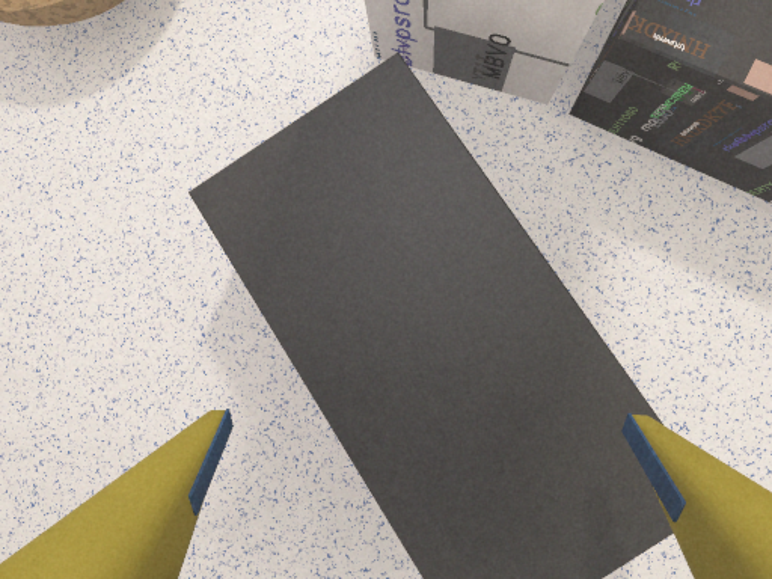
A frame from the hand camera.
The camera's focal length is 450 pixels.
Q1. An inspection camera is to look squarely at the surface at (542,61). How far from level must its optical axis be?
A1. ~0°

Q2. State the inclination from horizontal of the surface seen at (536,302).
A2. ~0°

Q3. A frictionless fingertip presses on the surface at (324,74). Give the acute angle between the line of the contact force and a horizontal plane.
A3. ~90°

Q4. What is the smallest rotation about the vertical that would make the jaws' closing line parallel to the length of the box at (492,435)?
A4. ~56°

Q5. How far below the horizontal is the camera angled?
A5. ~83°

